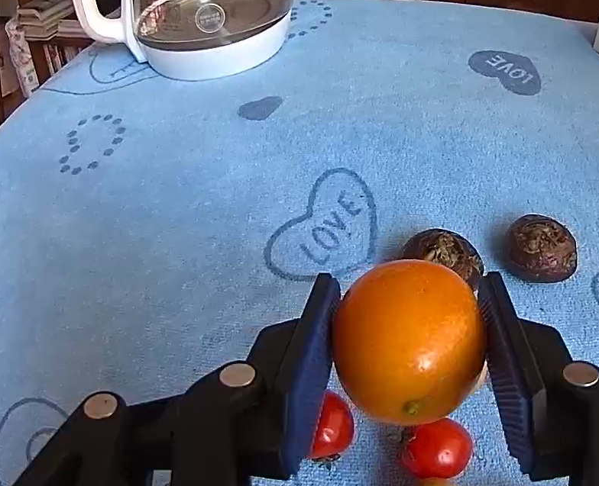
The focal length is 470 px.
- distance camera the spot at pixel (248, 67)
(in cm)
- 37.8 cm
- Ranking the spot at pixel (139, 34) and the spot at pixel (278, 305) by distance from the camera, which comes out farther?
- The spot at pixel (139, 34)
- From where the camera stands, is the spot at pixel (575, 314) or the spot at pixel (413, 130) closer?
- The spot at pixel (575, 314)
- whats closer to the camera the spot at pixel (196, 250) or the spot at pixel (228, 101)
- The spot at pixel (196, 250)
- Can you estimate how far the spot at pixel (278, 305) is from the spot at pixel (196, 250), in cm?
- 5.8 cm
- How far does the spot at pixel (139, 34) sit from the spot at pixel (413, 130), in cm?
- 25.2 cm
